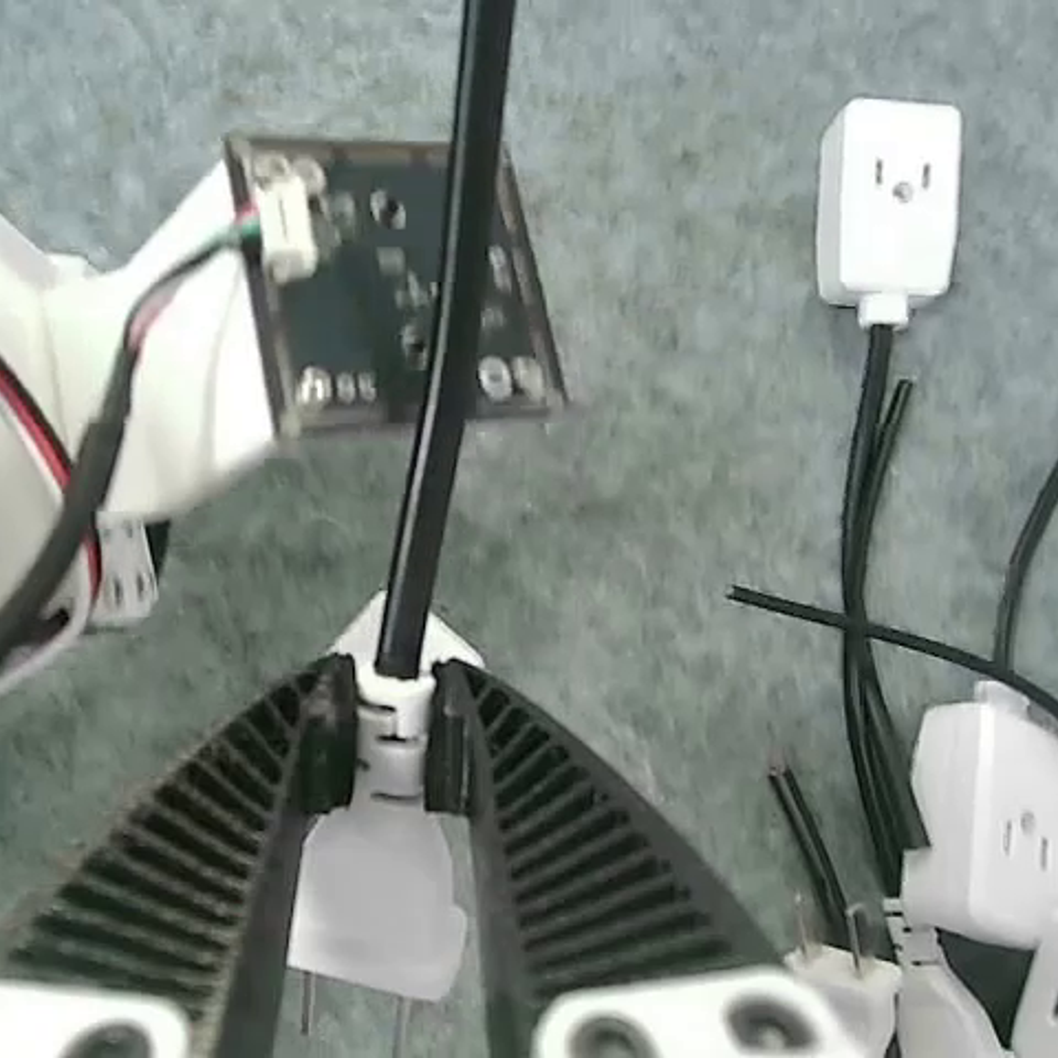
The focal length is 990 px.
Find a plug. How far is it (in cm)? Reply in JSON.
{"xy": [889, 159], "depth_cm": 25.3}
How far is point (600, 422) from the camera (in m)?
0.257
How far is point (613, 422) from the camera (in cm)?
25.7
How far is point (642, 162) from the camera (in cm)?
27.3
